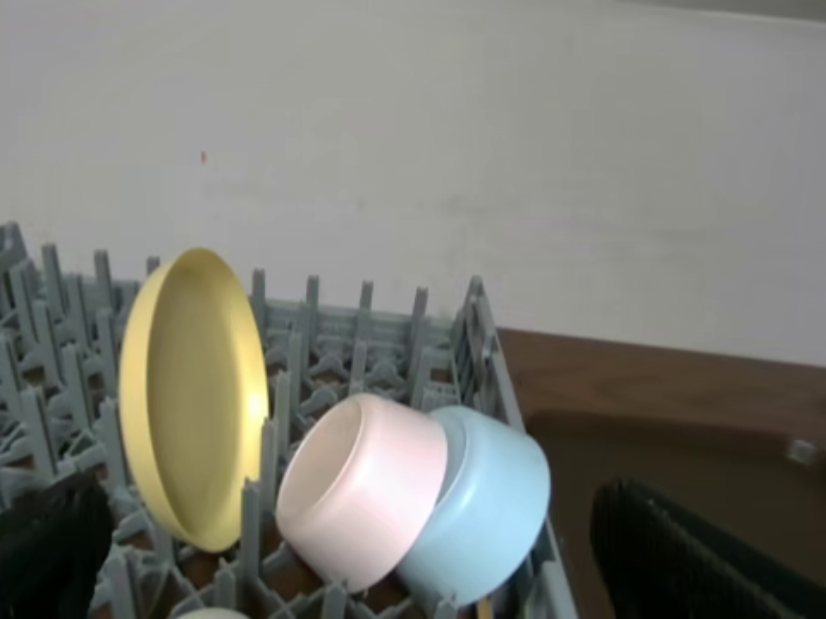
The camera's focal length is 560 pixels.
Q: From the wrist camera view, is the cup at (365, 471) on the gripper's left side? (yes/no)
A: no
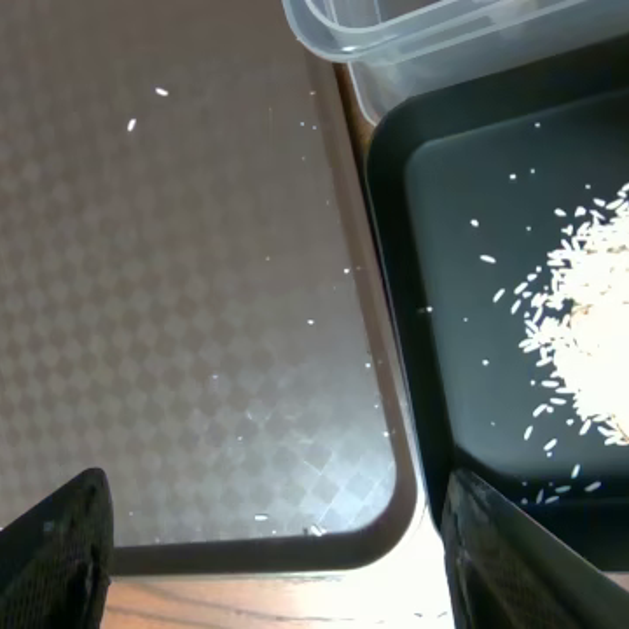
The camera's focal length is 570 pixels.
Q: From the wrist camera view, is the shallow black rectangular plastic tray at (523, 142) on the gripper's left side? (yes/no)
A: no
